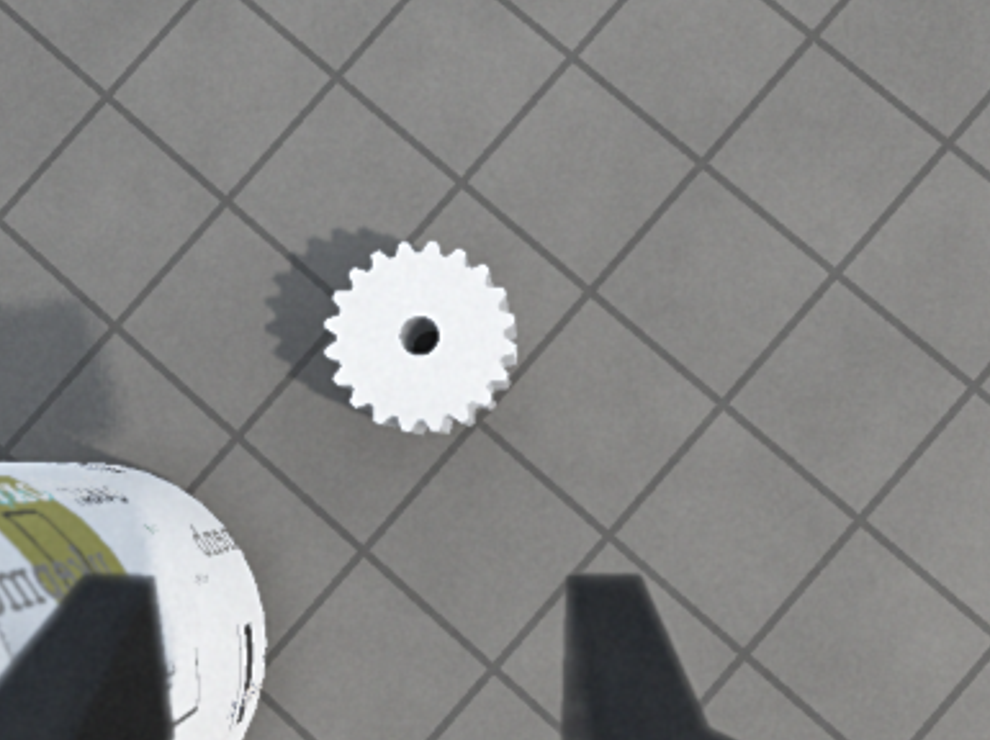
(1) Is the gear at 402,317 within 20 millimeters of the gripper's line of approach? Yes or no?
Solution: yes
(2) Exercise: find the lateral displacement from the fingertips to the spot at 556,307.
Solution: right 26 millimeters
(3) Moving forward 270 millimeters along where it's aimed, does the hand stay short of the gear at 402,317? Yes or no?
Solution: no
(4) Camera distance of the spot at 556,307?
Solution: 226 millimeters
